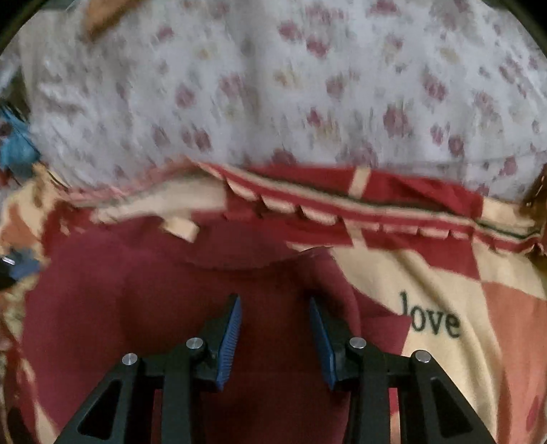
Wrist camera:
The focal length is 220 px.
point (134, 84) to point (191, 349) dist (millimetres): 320
point (323, 271)/point (191, 349) farther from lens: point (323, 271)
distance camera to point (106, 118) (millimetres): 254
